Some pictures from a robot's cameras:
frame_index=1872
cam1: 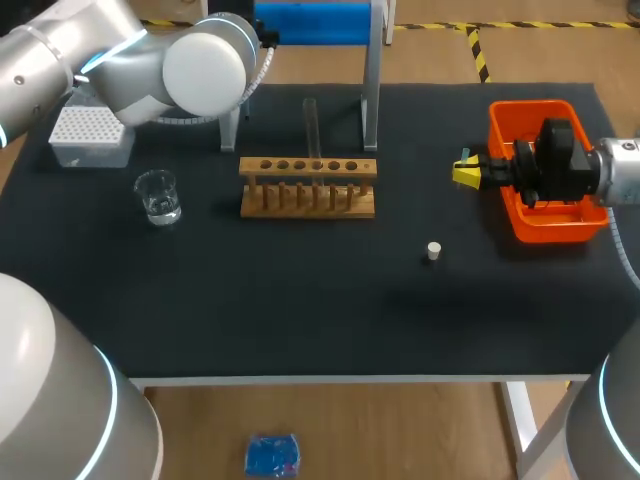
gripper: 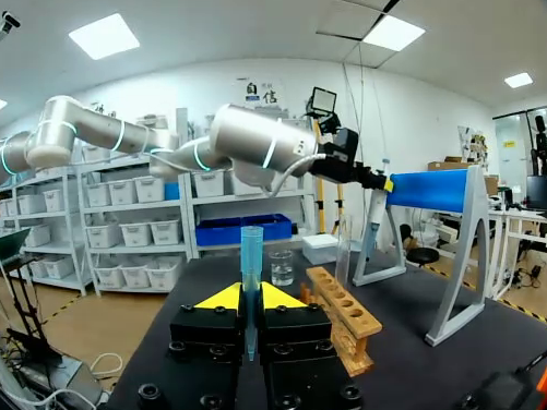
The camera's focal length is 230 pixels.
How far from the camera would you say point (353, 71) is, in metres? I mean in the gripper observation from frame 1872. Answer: Approx. 2.65 metres
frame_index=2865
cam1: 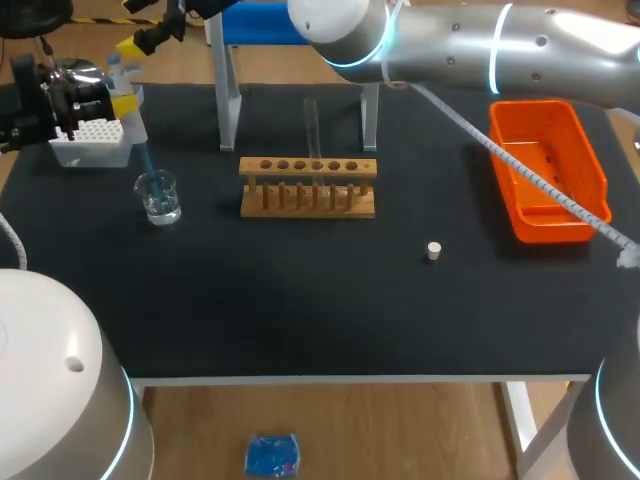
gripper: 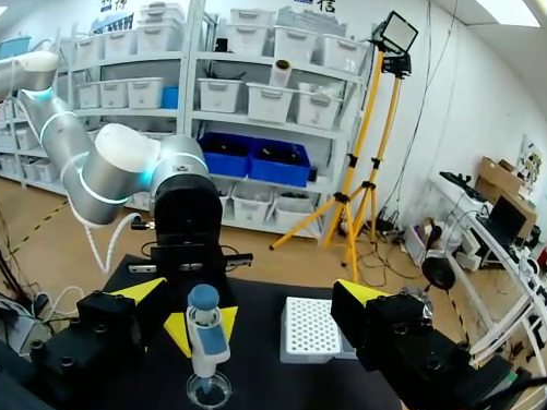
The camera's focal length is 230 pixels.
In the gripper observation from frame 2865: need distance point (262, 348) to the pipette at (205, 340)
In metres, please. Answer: Approx. 0.34 metres
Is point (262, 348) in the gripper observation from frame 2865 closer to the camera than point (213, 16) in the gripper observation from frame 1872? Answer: Yes
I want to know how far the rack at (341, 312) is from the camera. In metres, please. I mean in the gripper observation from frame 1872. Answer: Approx. 0.28 metres
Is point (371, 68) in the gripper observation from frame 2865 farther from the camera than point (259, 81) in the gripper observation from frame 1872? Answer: No
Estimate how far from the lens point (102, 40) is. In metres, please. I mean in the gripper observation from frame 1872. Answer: Approx. 1.32 metres
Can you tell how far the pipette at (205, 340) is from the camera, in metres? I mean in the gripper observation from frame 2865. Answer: Approx. 0.12 metres
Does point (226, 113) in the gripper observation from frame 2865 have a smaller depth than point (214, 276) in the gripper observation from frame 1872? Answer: No
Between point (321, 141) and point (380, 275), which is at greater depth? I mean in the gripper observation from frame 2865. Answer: Point (321, 141)
